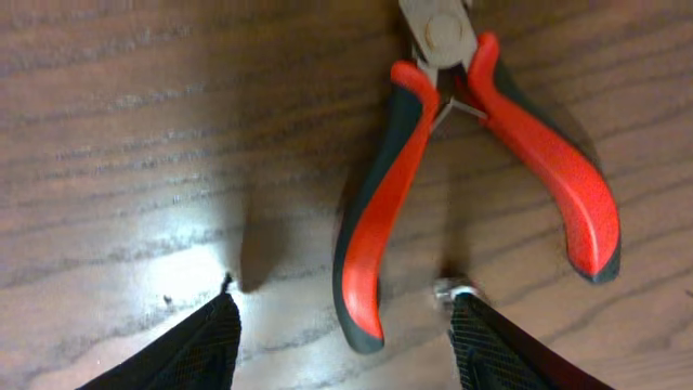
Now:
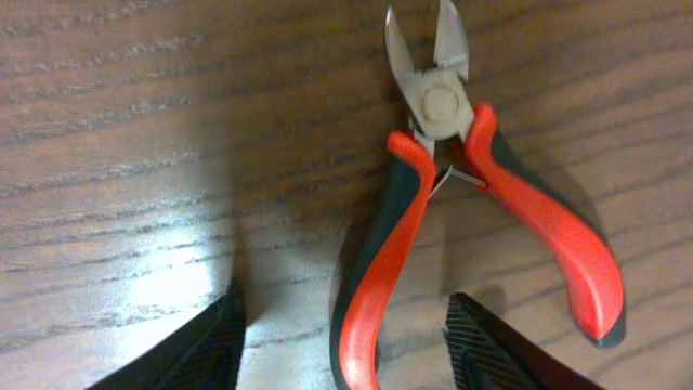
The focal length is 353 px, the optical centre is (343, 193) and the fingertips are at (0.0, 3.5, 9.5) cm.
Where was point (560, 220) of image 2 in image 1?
[560, 154]
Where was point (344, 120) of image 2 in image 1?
[348, 53]
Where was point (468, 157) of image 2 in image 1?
[470, 87]
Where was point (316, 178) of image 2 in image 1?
[320, 111]
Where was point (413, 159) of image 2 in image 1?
[415, 86]
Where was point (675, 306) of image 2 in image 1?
[670, 248]
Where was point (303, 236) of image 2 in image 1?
[307, 172]
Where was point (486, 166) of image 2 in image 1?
[489, 95]
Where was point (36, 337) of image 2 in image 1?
[49, 270]
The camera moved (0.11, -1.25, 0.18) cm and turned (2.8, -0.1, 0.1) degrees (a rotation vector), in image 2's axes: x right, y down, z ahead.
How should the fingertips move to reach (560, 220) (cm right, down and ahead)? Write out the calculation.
Match in image 1: (560, 154)
Lens distortion: small
Without the rotation = (560, 154) rotated by (-2.8, 0.1, -0.1) degrees = (560, 171)
Disparity in y = 171 - 220 = -49 px
Pixels from centre = 171 - 193 = -22 px
Depth = (focal length * move down - pixels from centre * move ahead) / disparity = (353 * (-1.25) - (-22) * 0.18) / (-49) = (-441.25 - (-3.96)) / (-49) = -437.29 / (-49) = 8.9 cm
Right of the camera = (x - centre x) * depth / focal length = (560 - 343) * 8.9 / 353 = 5.5 cm
Down from the camera = (y - centre y) * depth / focal length = (220 - 193) * 8.9 / 353 = 0.7 cm
From the fingertips = (right, down, depth) - fingertips = (5.5, 0.7, 8.9) - (0.0, 3.5, 9.5) = (5.5, -2.8, -0.6) cm
Between the fingers? no
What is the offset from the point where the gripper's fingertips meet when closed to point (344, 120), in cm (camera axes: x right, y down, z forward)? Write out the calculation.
Match in image 1: (348, 53)
Lens distortion: small
Without the rotation = (348, 53) rotated by (-2.8, 0.1, -0.1) degrees = (348, 73)
Disparity in y = 73 - 120 = -47 px
Pixels from centre = 73 - 193 = -120 px
Depth = (focal length * move down - pixels from centre * move ahead) / disparity = (353 * (-1.25) - (-120) * 0.18) / (-47) = (-441.25 - (-21.6)) / (-47) = -419.65 / (-47) = 8.9 cm
Right of the camera = (x - centre x) * depth / focal length = (344 - 343) * 8.9 / 353 = 0.0 cm
Down from the camera = (y - centre y) * depth / focal length = (120 - 193) * 8.9 / 353 = -1.8 cm
From the fingertips = (right, down, depth) - fingertips = (0.0, -1.8, 8.9) - (0.0, 3.5, 9.5) = (0.0, -5.3, -0.6) cm
Between the fingers? no
